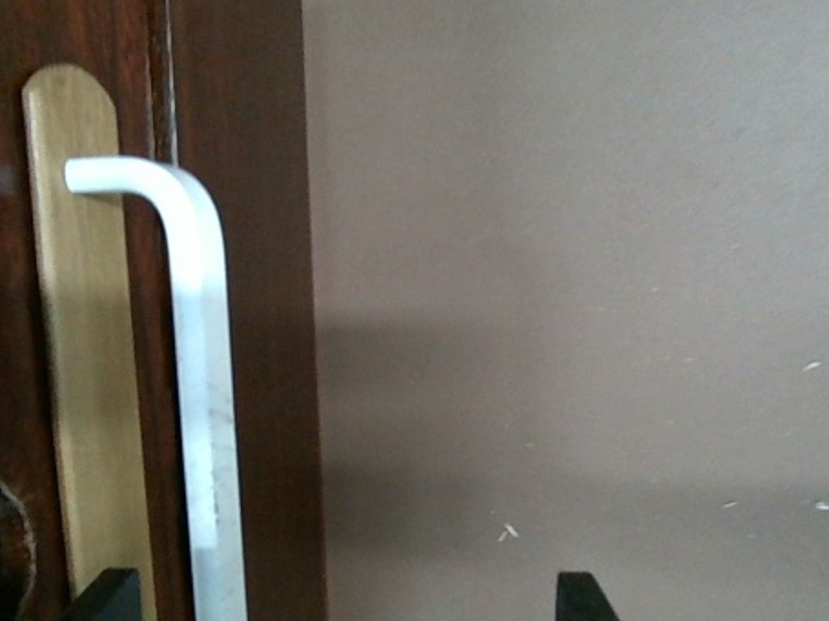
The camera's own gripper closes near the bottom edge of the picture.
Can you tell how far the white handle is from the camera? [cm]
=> 15 cm
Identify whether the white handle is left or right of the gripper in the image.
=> left
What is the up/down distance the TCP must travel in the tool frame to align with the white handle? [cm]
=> 9 cm up
